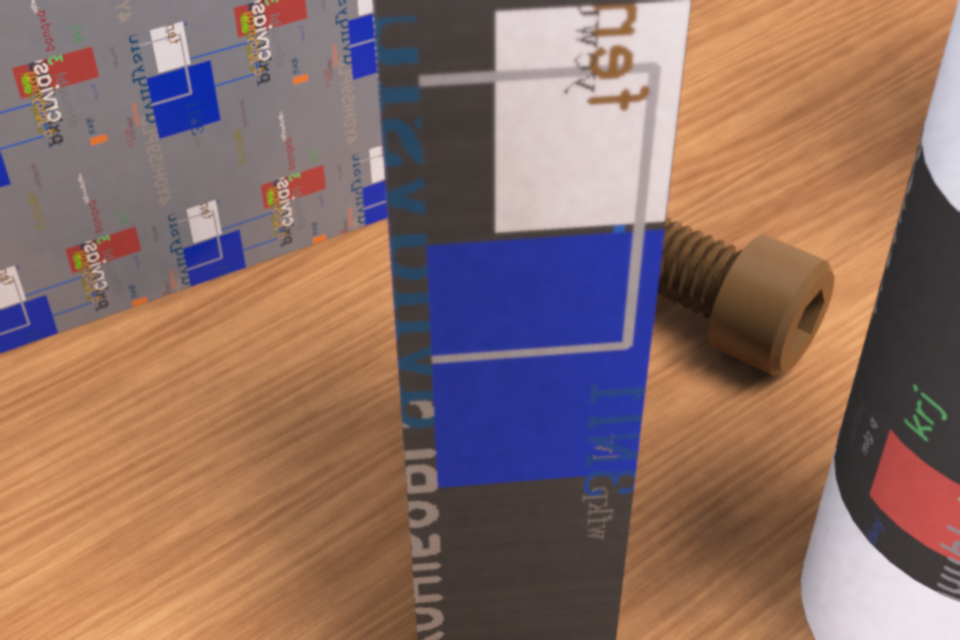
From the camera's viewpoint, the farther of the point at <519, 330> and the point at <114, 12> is the point at <114, 12>.
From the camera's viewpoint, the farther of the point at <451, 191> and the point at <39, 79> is the point at <39, 79>.
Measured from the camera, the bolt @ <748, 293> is thirty-one centimetres away.
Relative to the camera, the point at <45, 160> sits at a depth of thirty centimetres.
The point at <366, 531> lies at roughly twenty-nine centimetres from the camera.
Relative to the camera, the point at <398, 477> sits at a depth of thirty centimetres.
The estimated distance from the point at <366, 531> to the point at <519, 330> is twelve centimetres.
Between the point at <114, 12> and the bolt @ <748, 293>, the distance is sixteen centimetres.
